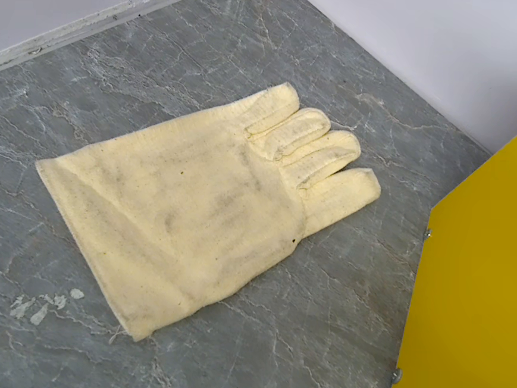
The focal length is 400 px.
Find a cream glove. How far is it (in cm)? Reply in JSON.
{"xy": [204, 204], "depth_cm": 29.0}
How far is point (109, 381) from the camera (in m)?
0.22
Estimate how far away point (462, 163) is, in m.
0.43
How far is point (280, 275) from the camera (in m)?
0.29
